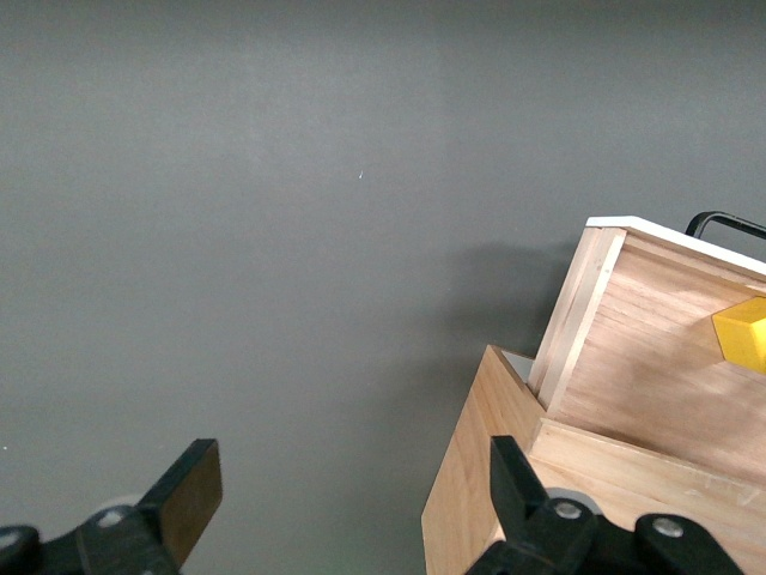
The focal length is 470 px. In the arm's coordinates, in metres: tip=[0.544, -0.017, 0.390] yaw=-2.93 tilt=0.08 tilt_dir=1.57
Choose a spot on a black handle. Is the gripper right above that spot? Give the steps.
Black handle: at (700, 221)
Spot straight below the gripper: (384, 288)
Gap right in the picture ≈ 0.280 m
Gap up in the picture ≈ 0.079 m
Picture right, in the arm's axes = (cos(yaw), sin(yaw)) = (cos(-2.93), sin(-2.93)) = (-0.978, -0.210)
Picture up, in the arm's axes = (-sin(yaw), cos(yaw)) = (0.210, -0.978)
Move = gap right × picture right + gap up × picture up = 0.280 × (-0.978, -0.210) + 0.079 × (0.210, -0.978) = (-0.257, -0.136) m
New position = tip + move = (0.544, -0.017) + (-0.257, -0.136) = (0.287, -0.153) m
Length of the move = √((-0.257)² + (-0.136)²) = 0.291 m
Lined up (within 0.02 m)? 0.291 ≥ 0.02, so no
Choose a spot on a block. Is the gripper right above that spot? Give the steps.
Block: at (740, 324)
Spot straight below the gripper: (384, 288)
Gap right in the picture ≈ 0.316 m
Gap up in the picture ≈ -0.011 m
Picture right, in the arm's axes = (cos(yaw), sin(yaw)) = (cos(-2.93), sin(-2.93)) = (-0.978, -0.210)
Picture up, in the arm's axes = (-sin(yaw), cos(yaw)) = (0.210, -0.978)
Move = gap right × picture right + gap up × picture up = 0.316 × (-0.978, -0.210) + (-0.011) × (0.210, -0.978) = (-0.311, -0.056) m
New position = tip + move = (0.544, -0.017) + (-0.311, -0.056) = (0.233, -0.073) m
Length of the move = √((-0.311)² + (-0.056)²) = 0.316 m
Lined up (within 0.02 m)? 0.316 ≥ 0.02, so no
